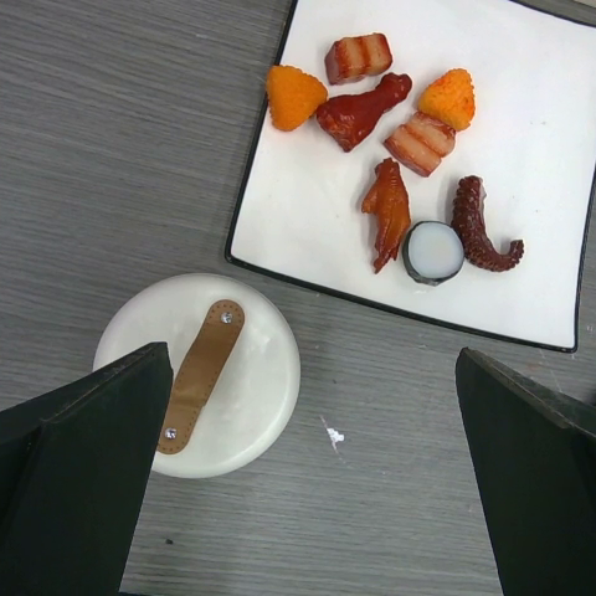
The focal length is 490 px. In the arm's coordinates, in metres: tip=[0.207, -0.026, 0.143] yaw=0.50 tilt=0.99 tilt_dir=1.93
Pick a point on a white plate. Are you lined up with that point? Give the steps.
White plate: at (544, 68)
Spot straight below the gripper: (272, 351)
Offset right in the image ≈ 0.173 m
Offset up in the image ≈ 0.181 m
Image right, in the arm's axes = (cos(yaw), sin(yaw)) = (cos(0.50), sin(0.50)) = (0.878, 0.479)
Image up, in the arm's axes = (-sin(yaw), cos(yaw)) = (-0.479, 0.878)
Move = offset right · image right + offset up · image up = 0.173 · (0.878, 0.479) + 0.181 · (-0.479, 0.878) = (0.065, 0.242) m
Target = tip + move = (0.207, -0.026) + (0.065, 0.242) = (0.272, 0.216) m
Length of the move = √(0.065² + 0.242²) = 0.251 m
Lined up (within 0.02 m)? 0.251 ≥ 0.02, so no
